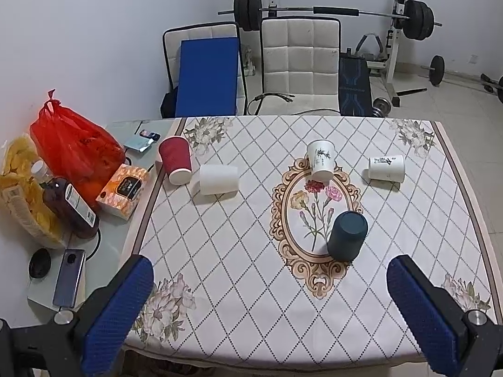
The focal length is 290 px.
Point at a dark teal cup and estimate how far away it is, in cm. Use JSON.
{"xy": [348, 236], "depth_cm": 49.6}
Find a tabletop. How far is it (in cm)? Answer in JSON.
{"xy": [220, 275], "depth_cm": 55.8}
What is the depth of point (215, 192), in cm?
67.1
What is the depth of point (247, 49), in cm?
238.5
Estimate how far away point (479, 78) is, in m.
2.32
